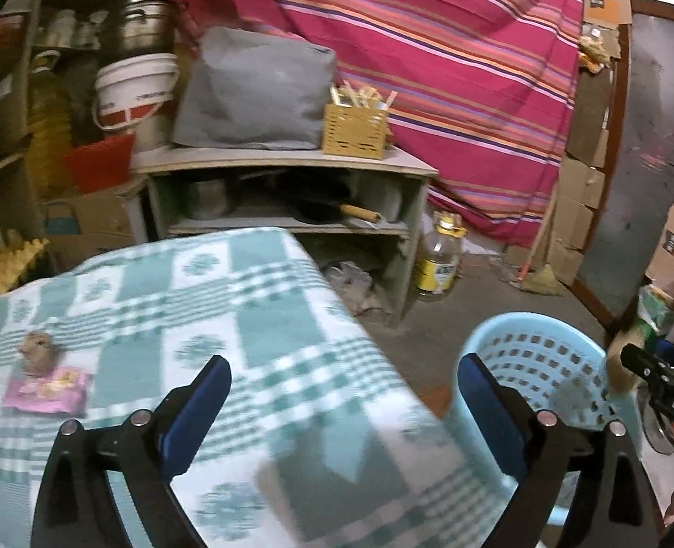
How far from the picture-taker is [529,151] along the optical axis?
1.034 m

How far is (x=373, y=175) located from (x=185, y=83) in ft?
2.382

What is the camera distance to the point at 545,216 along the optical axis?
1.222 meters

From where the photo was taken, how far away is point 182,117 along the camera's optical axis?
70.7 cm

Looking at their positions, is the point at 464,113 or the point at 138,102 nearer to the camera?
the point at 138,102

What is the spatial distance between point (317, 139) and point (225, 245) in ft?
1.476

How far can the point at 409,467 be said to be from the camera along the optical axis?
0.538ft

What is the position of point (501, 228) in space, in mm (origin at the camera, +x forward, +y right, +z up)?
(1278, 819, 229)

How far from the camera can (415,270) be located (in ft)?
3.664

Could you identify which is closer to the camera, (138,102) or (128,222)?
(128,222)

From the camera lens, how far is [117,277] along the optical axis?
0.311 meters

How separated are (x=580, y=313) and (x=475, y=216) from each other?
79.4cm

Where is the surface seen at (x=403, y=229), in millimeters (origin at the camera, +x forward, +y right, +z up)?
(807, 188, 128)

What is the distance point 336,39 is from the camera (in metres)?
0.736

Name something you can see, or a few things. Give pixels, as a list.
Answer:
- pink wrapper (48, 392)

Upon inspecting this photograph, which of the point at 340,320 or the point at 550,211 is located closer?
the point at 340,320

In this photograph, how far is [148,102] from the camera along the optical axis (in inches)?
24.65

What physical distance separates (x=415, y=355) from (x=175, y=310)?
0.781 meters
